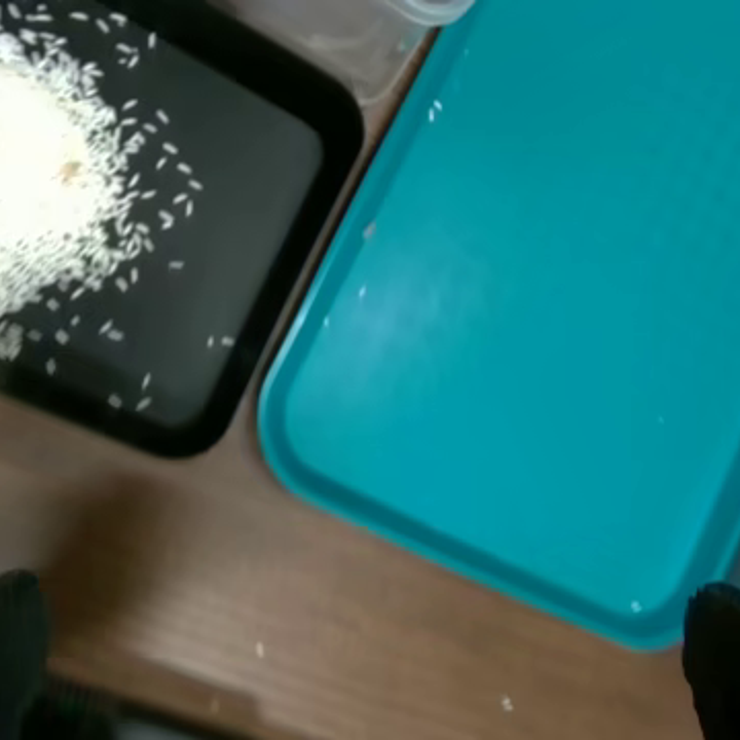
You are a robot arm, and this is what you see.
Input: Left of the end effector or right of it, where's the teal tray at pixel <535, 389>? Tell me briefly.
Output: Pretty sure it's right.
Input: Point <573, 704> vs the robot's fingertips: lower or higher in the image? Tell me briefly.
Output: Point <573, 704> is lower in the image.
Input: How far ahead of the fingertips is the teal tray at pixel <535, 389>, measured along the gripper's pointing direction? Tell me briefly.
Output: 26.5 centimeters in the pointing direction.
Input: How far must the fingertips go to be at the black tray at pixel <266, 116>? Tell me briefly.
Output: Around 28.9 centimeters to the black tray at pixel <266, 116>.
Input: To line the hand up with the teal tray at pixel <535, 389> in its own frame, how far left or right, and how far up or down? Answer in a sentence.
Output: Move the gripper 9.3 centimeters to the right and 10.3 centimeters down.
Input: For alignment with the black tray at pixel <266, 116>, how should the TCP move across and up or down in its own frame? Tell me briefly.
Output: Go 5.2 centimeters to the left and 4.1 centimeters up.
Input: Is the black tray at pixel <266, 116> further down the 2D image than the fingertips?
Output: No.
